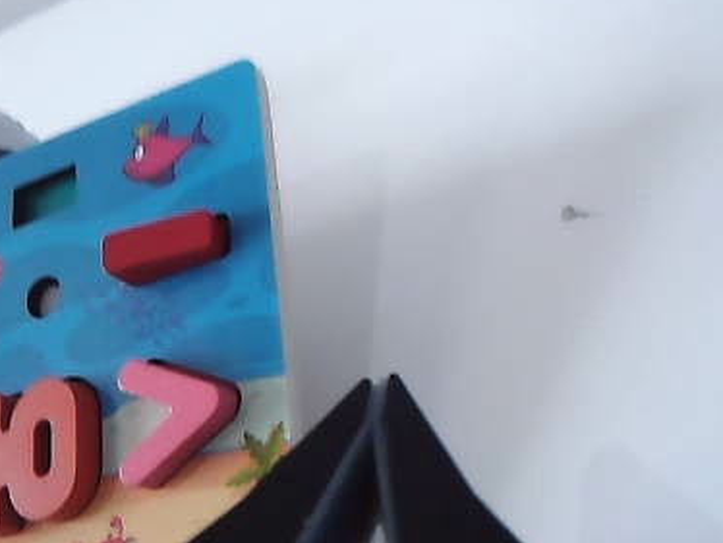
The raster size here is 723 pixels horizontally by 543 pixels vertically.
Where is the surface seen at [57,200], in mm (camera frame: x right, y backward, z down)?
(-95, -283, -22)

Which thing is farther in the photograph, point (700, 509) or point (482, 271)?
point (482, 271)

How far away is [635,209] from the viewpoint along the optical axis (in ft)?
0.81

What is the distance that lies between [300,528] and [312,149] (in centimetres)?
27.4

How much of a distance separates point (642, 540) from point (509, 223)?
107mm

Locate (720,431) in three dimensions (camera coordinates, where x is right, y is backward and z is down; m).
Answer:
(0.083, -0.199, 0.037)

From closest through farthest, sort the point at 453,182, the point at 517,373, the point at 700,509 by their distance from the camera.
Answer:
the point at 700,509, the point at 517,373, the point at 453,182

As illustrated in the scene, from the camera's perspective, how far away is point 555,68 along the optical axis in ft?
0.98

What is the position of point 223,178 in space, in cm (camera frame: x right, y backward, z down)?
(-3.9, -25.3, -2.6)

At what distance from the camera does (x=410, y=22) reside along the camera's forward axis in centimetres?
35.9

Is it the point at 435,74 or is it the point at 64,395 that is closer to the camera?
the point at 64,395

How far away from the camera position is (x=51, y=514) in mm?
241

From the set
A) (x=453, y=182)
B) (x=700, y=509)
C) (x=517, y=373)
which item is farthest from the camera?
(x=453, y=182)

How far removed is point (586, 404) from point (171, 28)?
1.110ft

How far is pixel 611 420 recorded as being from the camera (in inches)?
8.43

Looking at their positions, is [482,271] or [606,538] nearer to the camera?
[606,538]

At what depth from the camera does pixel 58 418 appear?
24.8 centimetres

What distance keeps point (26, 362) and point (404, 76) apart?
0.17m

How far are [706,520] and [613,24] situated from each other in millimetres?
176

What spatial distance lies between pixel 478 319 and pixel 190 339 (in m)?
0.08

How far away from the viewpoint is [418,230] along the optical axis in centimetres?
28.7

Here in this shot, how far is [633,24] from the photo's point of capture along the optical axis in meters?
0.29

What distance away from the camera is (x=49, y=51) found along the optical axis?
0.54 metres
